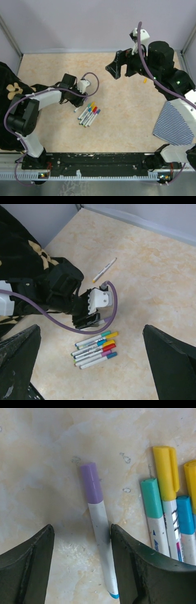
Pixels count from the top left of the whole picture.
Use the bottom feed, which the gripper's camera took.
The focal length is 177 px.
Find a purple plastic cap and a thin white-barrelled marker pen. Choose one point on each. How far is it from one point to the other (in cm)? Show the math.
Purple plastic cap: pixel (90, 483), depth: about 13.4 cm
Thin white-barrelled marker pen: pixel (101, 530), depth: about 14.6 cm
Difference in the image plane: about 3.9 cm
Depth difference = 14.6 - 13.4 = 1.2 cm
Total distance = sqrt(difference in the image plane^2 + depth difference^2) = sqrt(3.9^2 + 1.2^2) = 4.1 cm
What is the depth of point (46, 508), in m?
0.146
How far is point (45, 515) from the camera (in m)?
0.148
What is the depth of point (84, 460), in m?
0.135
